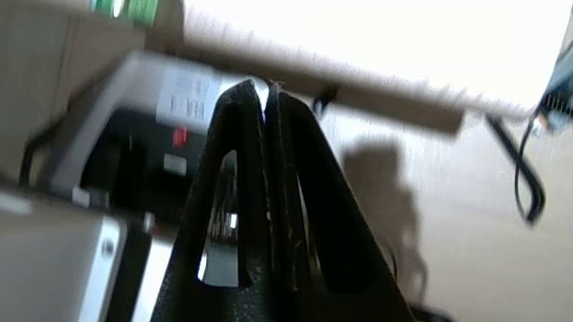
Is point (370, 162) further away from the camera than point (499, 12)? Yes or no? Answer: Yes
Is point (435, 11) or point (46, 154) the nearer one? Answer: point (435, 11)
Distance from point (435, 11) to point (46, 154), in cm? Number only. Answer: 72.1
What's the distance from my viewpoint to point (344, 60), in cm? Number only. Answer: 47.2
